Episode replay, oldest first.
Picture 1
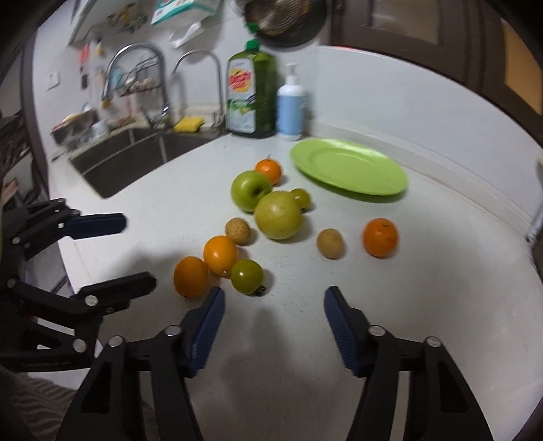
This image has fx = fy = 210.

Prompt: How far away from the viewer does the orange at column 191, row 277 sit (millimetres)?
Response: 156

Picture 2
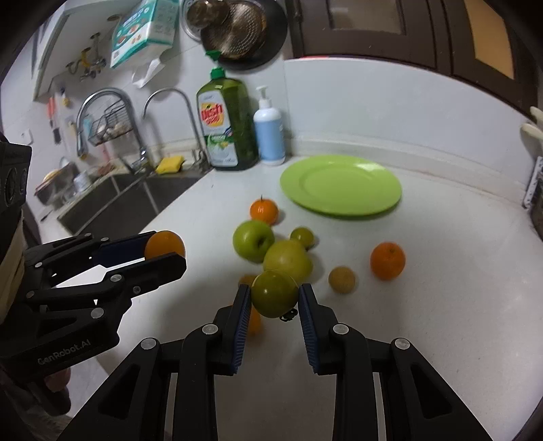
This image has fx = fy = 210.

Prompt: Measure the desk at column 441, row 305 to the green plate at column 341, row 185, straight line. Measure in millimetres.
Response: 267

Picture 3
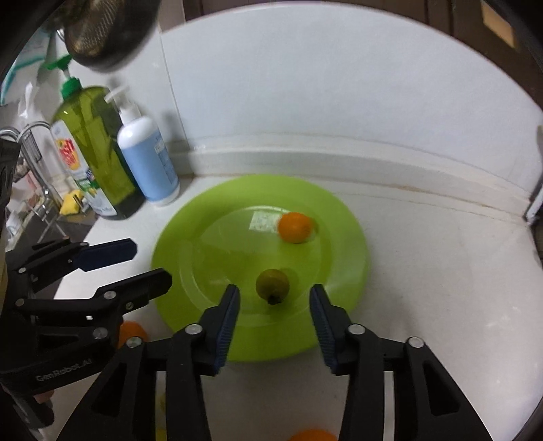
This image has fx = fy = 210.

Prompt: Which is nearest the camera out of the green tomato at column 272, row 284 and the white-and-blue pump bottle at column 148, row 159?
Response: green tomato

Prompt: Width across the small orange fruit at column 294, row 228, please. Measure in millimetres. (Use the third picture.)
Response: 36

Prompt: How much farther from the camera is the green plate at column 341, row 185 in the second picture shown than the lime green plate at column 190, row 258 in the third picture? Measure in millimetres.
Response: 154

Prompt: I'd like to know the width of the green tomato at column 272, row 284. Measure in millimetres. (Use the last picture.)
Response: 29

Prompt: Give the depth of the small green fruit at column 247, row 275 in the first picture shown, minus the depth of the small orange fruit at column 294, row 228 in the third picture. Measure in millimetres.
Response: -41

